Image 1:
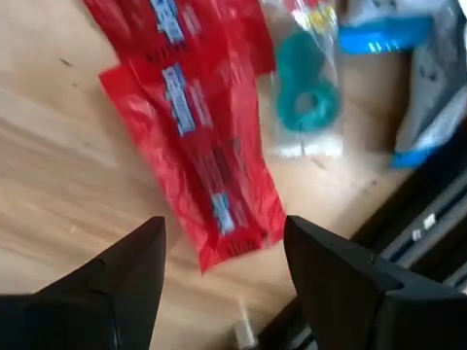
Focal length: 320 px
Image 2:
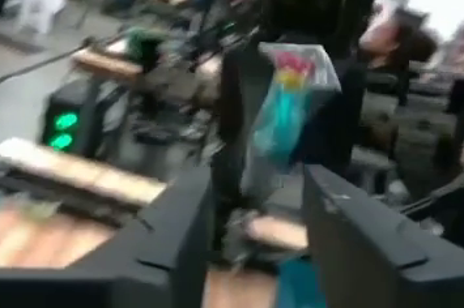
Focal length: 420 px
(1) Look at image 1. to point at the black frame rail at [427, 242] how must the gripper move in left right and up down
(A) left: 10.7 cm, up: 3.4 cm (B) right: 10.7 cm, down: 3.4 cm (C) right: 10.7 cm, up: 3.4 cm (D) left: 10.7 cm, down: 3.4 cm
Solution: B
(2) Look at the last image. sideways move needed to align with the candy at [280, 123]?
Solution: right: 1.5 cm
